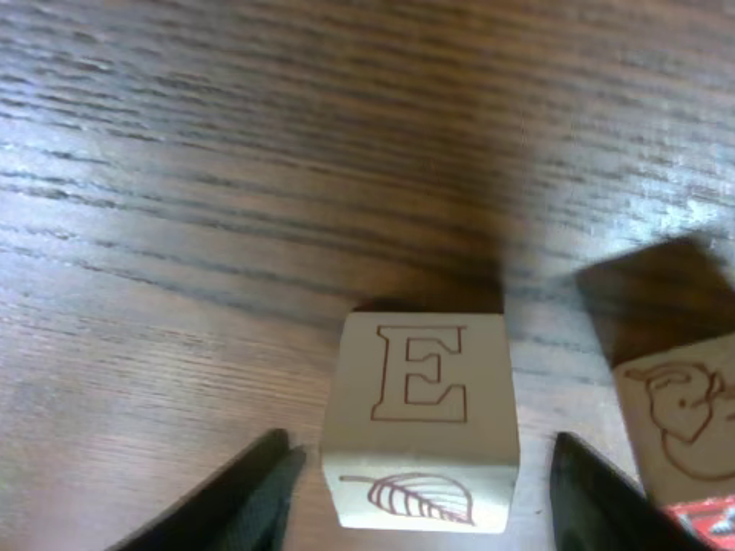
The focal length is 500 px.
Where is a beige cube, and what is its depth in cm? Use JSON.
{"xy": [420, 453], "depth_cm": 7.2}
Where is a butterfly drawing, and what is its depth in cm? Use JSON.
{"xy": [414, 495], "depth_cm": 7.7}
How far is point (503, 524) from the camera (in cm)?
8.2
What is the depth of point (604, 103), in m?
0.068
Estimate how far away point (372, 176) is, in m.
0.078
